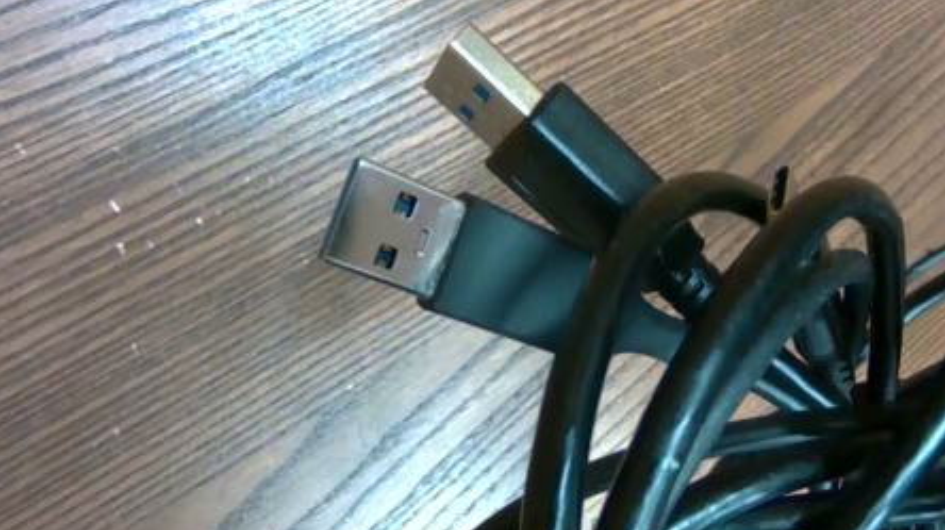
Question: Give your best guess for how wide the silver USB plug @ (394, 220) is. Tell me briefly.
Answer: Maybe 1.2 cm.

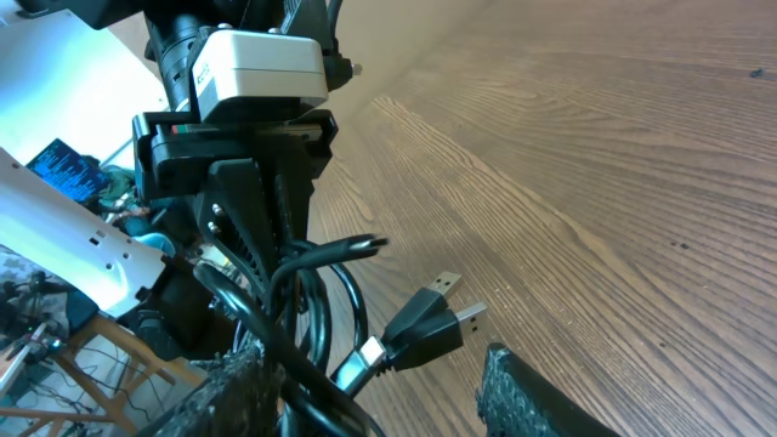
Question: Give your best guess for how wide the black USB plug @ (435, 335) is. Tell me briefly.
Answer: Maybe 1.5 cm.

